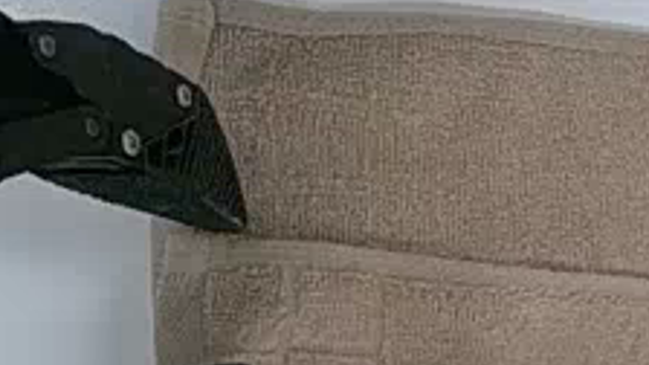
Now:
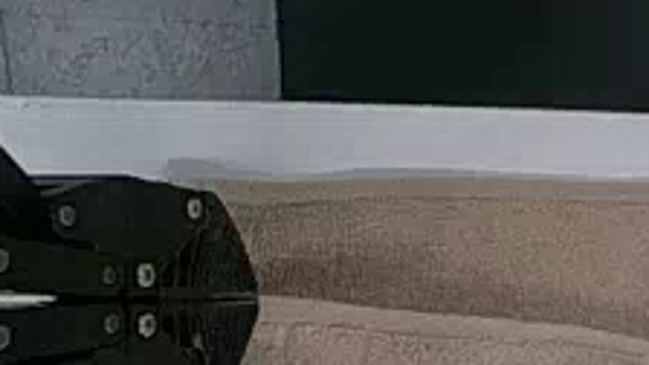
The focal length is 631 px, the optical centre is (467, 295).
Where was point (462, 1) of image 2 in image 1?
out of view
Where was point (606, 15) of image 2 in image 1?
out of view
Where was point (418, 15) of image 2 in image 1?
out of view
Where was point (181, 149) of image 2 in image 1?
out of view
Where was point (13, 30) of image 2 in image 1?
out of view
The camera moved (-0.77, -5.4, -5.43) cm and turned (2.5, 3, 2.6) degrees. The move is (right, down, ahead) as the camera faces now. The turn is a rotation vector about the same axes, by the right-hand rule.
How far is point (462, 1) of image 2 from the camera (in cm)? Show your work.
Match in image 1: out of view, so can't triangulate
Depth ≈ 70.6 cm
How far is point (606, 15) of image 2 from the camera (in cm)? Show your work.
Match in image 1: out of view, so can't triangulate
Depth ≈ 75.7 cm
